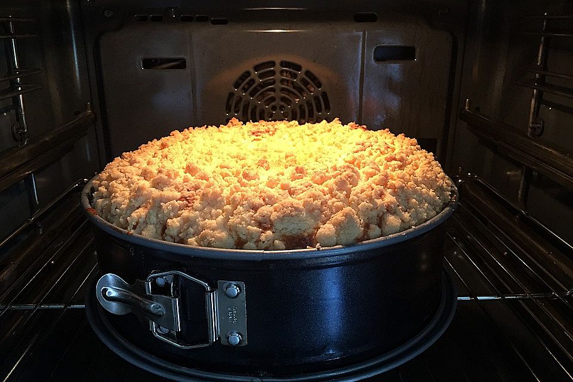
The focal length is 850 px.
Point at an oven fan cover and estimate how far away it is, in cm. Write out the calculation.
Position in the image: (279, 95)
Opposite edges: (228, 94), (327, 95)
Span in the image = sqrt((327 - 228)^2 + (95 - 94)^2) = 99 px
Real span: about 10.7 cm
Depth = focal length * real span / span in the image = 850 * 10.7 / 99 = 91.9 cm
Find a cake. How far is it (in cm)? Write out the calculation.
Position in the image: (271, 184)
Opposite edges: (95, 190), (450, 181)
Span in the image = sqrt((450 - 95)^2 + (190 - 181)^2) = 355 px
Real span: about 29.3 cm
Depth = focal length * real span / span in the image = 850 * 29.3 / 355 = 70.2 cm
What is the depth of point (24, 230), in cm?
82.9
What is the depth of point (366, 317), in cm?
67.1
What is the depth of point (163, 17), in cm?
89.0
